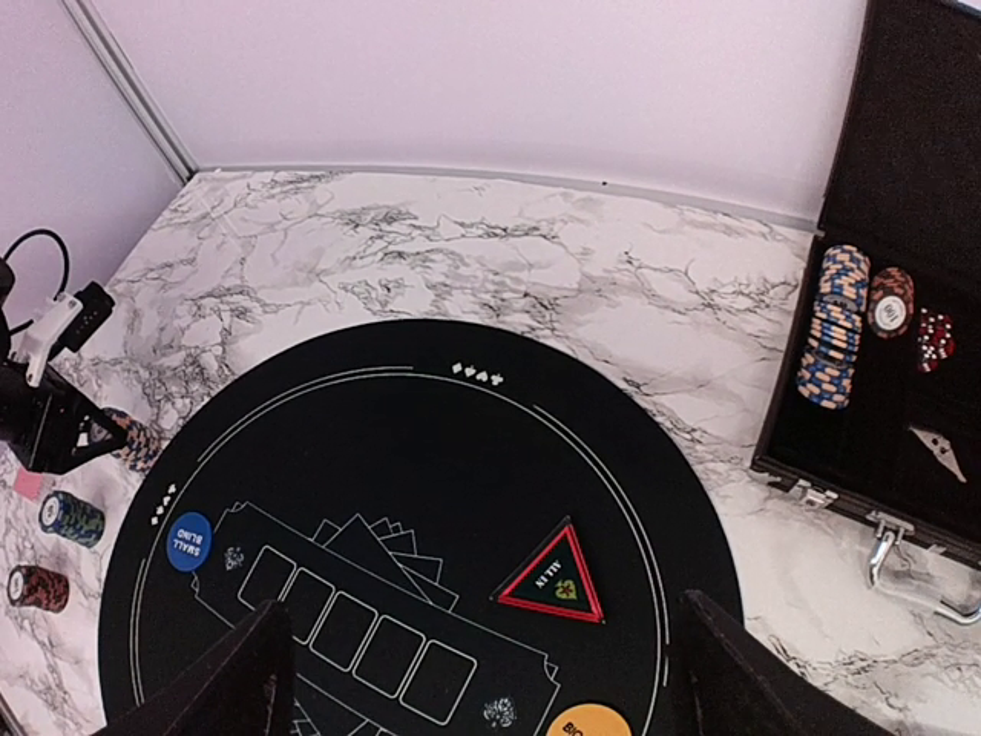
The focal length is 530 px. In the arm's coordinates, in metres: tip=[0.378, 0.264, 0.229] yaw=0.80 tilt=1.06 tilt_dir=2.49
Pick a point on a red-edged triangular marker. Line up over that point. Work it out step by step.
Red-edged triangular marker: pixel (549, 583)
Where the gripper would land: (561, 660)
Gap right in the image ≈ -0.005 m
Gap up in the image ≈ 0.047 m
Image right, in the arm's axes = (cos(yaw), sin(yaw)) = (cos(0.80), sin(0.80)) = (0.697, 0.717)
Image up, in the arm's axes = (-sin(yaw), cos(yaw)) = (-0.717, 0.697)
Move = gap right × image right + gap up × image up = -0.005 × (0.697, 0.717) + 0.047 × (-0.717, 0.697) = (-0.037, 0.029) m
New position = tip + move = (0.378, 0.264) + (-0.037, 0.029) = (0.341, 0.293) m
Distance to move = √((-0.037)² + 0.029²) = 0.047 m
Lined up already (within 0.02 m)? 0.047 ≥ 0.02, so no
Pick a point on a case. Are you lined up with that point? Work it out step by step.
Case: pixel (905, 187)
Where the gripper would land: (561, 660)
Gap right in the image ≈ 0.292 m
Gap up in the image ≈ 0.250 m
Image right, in the arm's axes = (cos(yaw), sin(yaw)) = (cos(0.80), sin(0.80)) = (0.697, 0.717)
Image up, in the arm's axes = (-sin(yaw), cos(yaw)) = (-0.717, 0.697)
Move = gap right × image right + gap up × image up = 0.292 × (0.697, 0.717) + 0.250 × (-0.717, 0.697) = (0.024, 0.384) m
New position = tip + move = (0.378, 0.264) + (0.024, 0.384) = (0.402, 0.648) m
Distance to move = √(0.024² + 0.384²) = 0.385 m
Lined up (within 0.02 m)? 0.385 ≥ 0.02, so no
